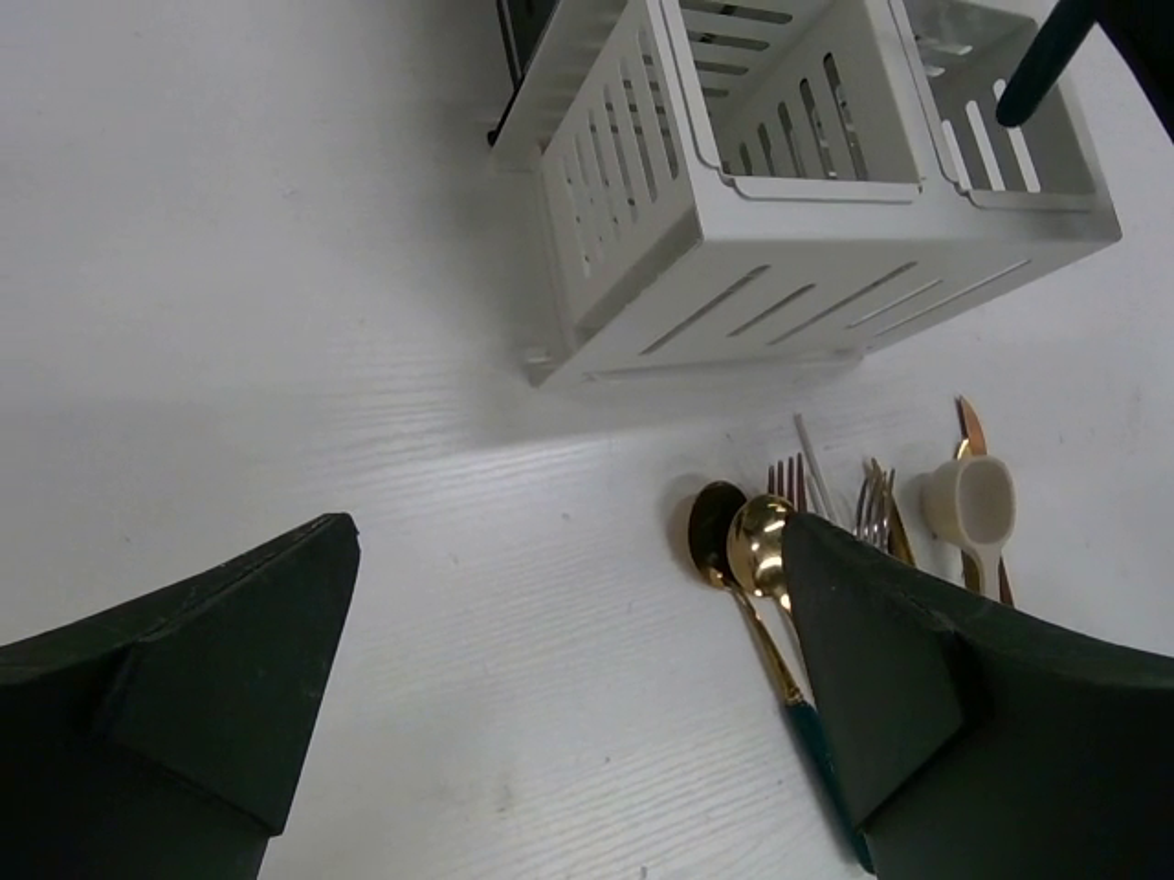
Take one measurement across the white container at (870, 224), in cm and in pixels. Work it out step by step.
Physical span ~ 20.5 cm
Edges: (543, 195), (1092, 150)
Span in the image = sqrt((1092 - 543)**2 + (195 - 150)**2) = 551 px
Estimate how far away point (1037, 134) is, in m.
0.27
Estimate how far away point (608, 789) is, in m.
0.28
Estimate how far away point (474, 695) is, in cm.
26.2
